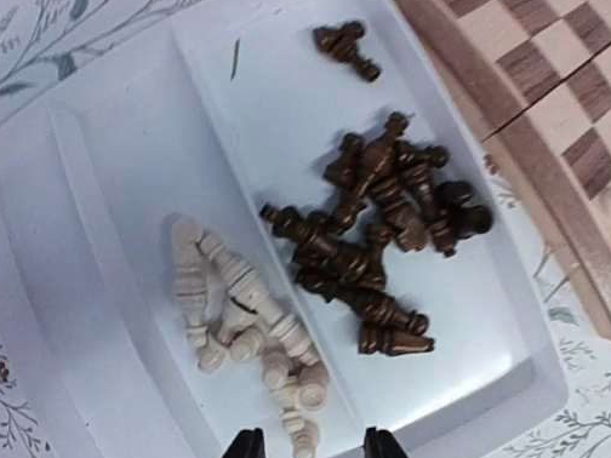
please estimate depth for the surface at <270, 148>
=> 21.2 cm
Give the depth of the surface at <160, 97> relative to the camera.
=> 21.6 cm
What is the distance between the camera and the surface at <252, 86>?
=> 21.4 cm
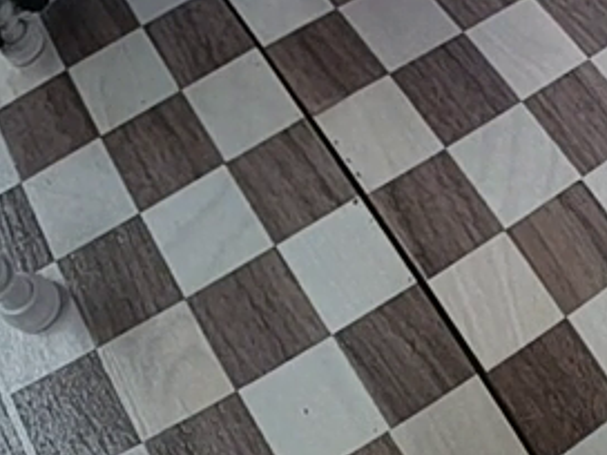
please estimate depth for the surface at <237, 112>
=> 23.3 cm
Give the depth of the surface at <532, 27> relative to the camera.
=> 23.7 cm
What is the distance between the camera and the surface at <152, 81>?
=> 23.9 cm
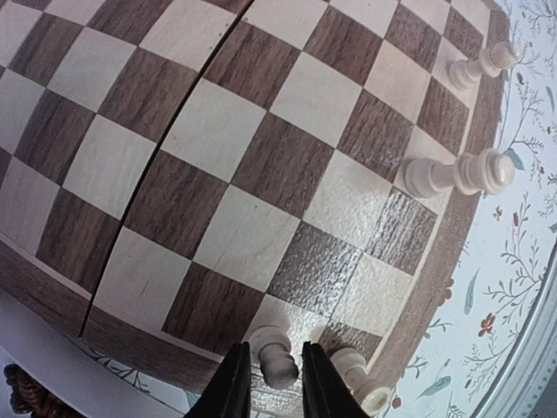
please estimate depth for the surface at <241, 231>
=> 10.5 cm
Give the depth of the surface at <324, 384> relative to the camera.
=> 6.7 cm
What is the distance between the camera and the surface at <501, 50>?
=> 9.1 cm
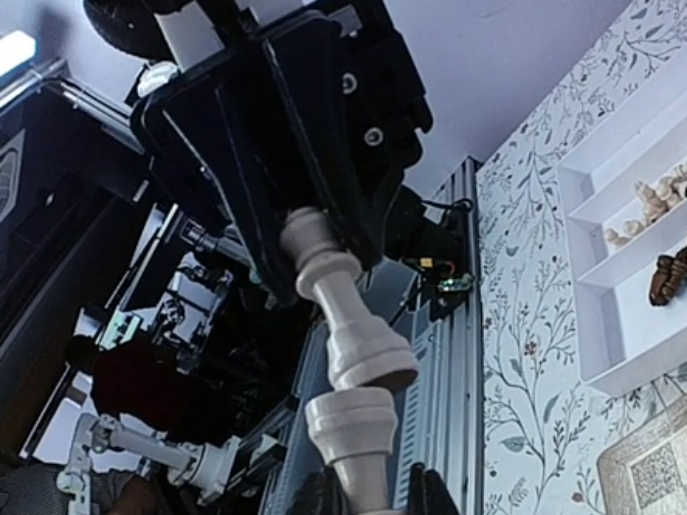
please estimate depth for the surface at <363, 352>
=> 10.1 cm
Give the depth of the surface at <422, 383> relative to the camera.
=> 61.5 cm
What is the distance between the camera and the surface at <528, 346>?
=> 47.4 cm
